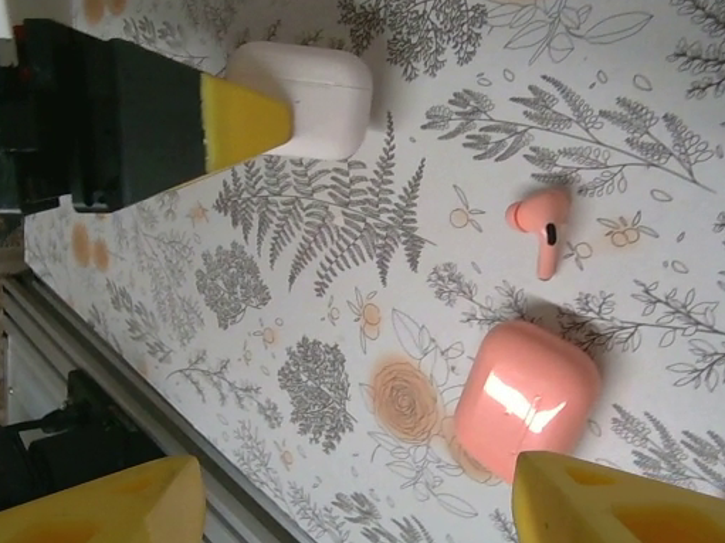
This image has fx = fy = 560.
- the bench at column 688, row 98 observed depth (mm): 171
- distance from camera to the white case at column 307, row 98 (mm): 218
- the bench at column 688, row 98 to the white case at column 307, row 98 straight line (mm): 132
